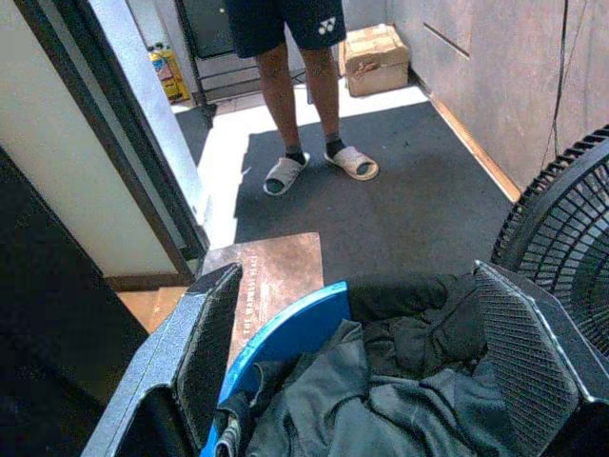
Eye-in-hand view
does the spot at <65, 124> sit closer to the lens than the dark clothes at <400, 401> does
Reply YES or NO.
NO
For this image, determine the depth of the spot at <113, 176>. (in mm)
Around 921 millimetres.
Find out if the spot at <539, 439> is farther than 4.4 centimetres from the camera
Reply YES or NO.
YES
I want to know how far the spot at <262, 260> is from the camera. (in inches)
Depth: 45.6 inches.
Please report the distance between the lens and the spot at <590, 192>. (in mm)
Approximately 340 millimetres.
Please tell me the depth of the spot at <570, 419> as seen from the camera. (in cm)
Its depth is about 6.9 centimetres.
